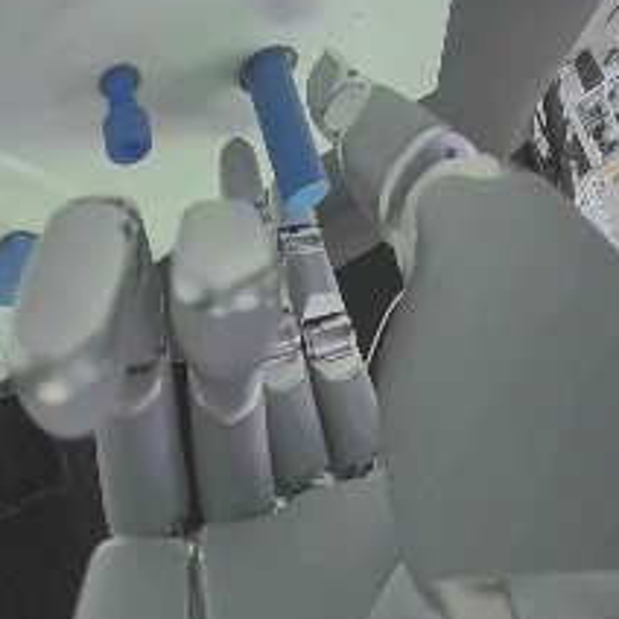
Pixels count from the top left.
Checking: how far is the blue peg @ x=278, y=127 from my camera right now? ~4.8 inches
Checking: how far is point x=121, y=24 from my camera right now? ~3.6 inches
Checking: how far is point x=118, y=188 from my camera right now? ~6.1 inches
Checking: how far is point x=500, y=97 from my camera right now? ~11.6 inches
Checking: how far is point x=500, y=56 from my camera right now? ~8.7 inches
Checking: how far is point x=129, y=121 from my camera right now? ~4.0 inches
